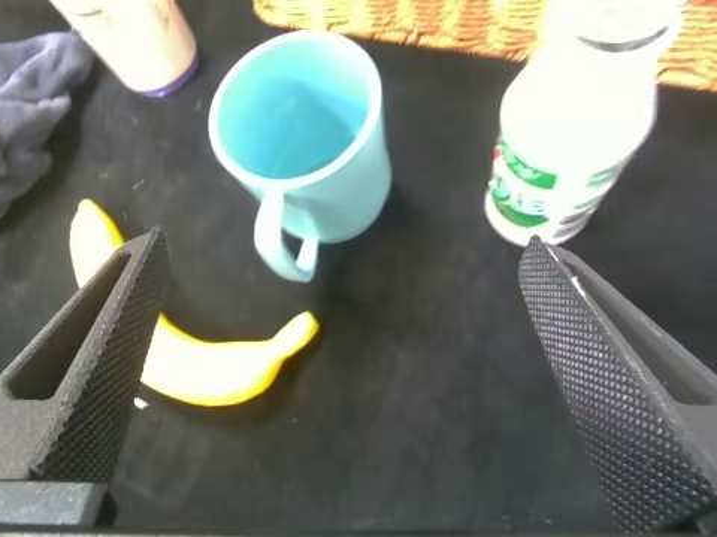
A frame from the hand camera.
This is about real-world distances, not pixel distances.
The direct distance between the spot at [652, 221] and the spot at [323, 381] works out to 7 inches.
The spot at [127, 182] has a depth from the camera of 13 inches.
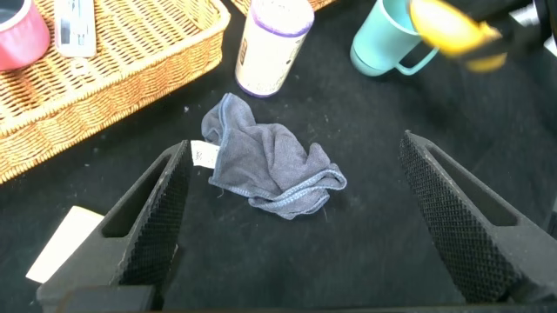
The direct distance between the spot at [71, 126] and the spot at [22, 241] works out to 4 inches.
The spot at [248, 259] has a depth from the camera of 11 inches.
